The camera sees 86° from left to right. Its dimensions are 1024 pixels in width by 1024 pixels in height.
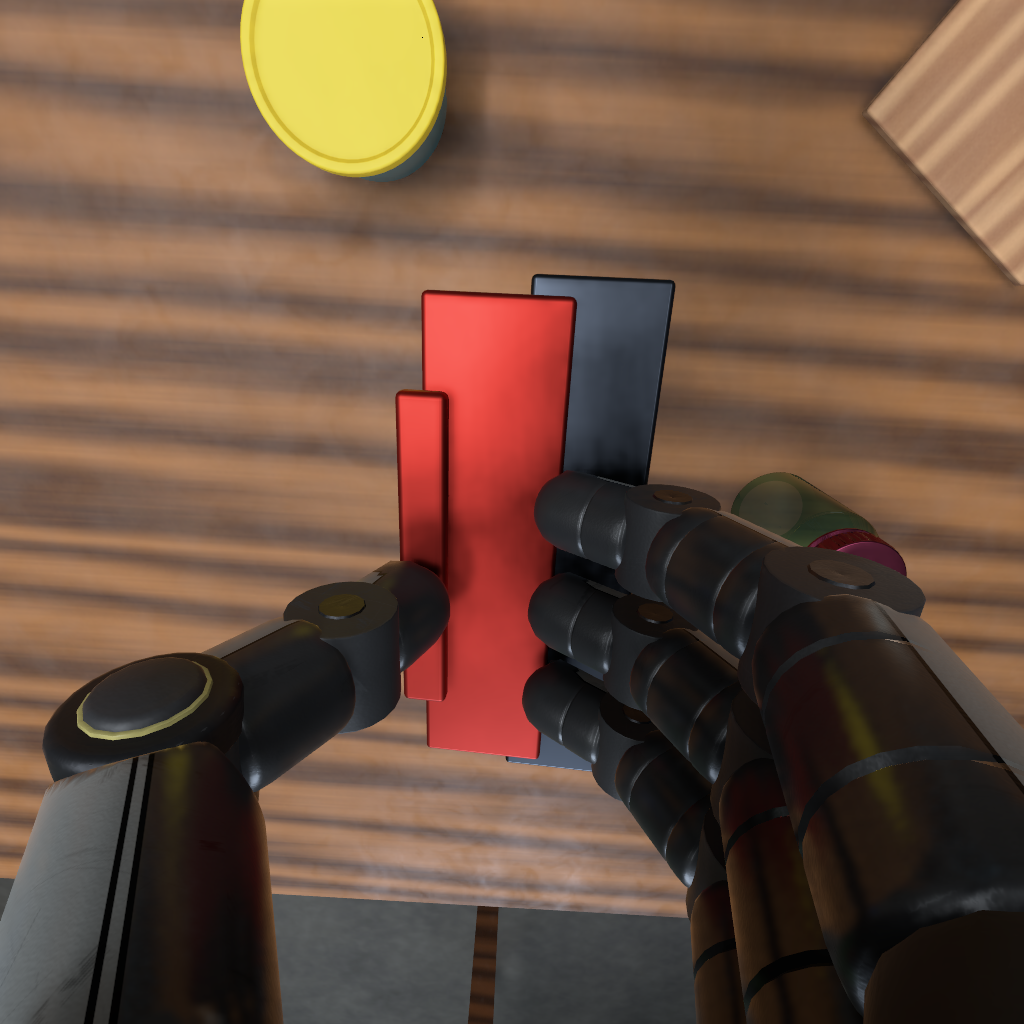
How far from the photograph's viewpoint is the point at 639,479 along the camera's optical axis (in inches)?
5.98

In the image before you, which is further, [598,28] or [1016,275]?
[1016,275]

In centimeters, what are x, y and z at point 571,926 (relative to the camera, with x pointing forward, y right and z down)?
(179.9, 19.7, 137.3)

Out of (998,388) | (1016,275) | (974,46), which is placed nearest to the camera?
(974,46)

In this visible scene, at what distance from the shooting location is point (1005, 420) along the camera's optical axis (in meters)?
0.401

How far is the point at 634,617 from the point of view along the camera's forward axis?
0.132 metres

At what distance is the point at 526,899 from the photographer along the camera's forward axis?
0.603 m

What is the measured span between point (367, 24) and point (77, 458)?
1.225ft

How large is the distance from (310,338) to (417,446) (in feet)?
0.965

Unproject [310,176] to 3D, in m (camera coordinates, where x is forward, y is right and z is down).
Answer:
(0.356, -0.132, -0.220)

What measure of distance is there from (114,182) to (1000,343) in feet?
2.017

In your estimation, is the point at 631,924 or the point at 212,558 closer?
the point at 212,558

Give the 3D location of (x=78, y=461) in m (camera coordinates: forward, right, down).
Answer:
(0.431, -0.344, -0.040)

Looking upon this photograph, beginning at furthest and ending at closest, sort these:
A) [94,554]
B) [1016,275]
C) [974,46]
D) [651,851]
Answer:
[651,851] → [94,554] → [1016,275] → [974,46]

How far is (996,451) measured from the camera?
40.9 cm

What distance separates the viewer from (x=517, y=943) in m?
1.838

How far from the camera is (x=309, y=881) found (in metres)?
0.602

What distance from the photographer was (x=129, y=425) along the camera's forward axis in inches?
16.51

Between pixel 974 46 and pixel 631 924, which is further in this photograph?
pixel 631 924

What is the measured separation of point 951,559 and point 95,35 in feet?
2.308

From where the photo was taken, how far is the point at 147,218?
0.367 meters

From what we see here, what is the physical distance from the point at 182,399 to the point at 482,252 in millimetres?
250

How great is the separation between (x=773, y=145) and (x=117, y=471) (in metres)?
0.527
